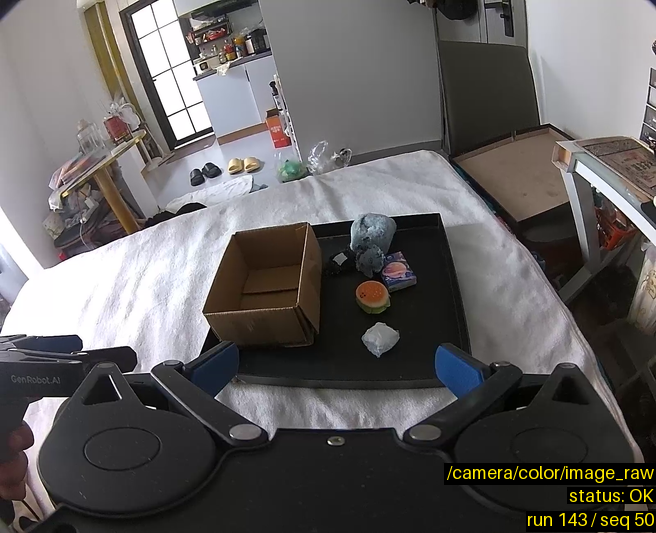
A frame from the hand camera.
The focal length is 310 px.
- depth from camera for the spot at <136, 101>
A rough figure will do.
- Approximately 94 inches.
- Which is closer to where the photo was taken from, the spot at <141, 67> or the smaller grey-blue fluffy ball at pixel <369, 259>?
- The smaller grey-blue fluffy ball at pixel <369, 259>.
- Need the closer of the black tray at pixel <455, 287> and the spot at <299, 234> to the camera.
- The black tray at pixel <455, 287>.
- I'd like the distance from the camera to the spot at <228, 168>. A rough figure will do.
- Approximately 84 inches.
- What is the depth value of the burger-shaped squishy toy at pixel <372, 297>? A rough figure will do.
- Approximately 18 inches.
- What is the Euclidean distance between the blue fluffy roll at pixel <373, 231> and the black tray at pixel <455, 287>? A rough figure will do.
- Approximately 7 inches.
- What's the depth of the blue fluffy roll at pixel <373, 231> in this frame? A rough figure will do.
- Approximately 21 inches.
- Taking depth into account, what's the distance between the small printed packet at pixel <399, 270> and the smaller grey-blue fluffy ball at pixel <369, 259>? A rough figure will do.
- Approximately 2 inches.
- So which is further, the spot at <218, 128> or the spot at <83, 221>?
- The spot at <218, 128>.
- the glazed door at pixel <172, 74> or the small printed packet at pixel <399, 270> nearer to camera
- The small printed packet.
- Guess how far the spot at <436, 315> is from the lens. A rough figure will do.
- Approximately 18 inches.
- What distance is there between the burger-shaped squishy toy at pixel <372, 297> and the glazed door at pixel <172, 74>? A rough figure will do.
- Approximately 132 inches.
